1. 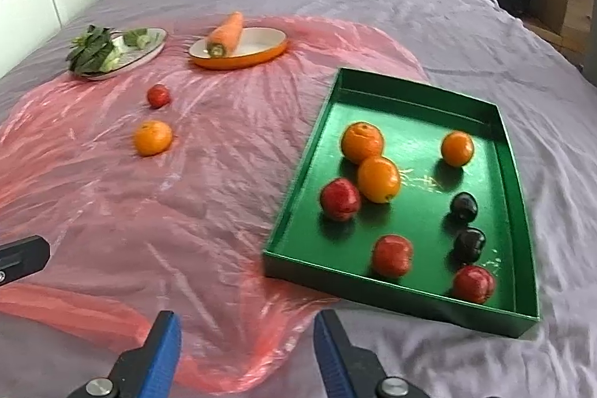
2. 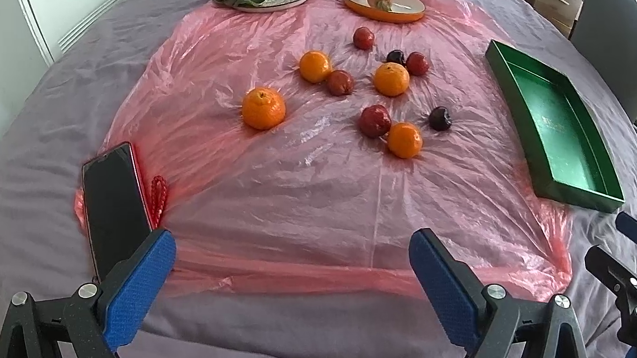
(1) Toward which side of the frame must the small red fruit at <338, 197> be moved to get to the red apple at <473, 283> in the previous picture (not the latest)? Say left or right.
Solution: Right.
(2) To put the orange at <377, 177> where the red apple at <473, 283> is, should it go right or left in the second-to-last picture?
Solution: Right.
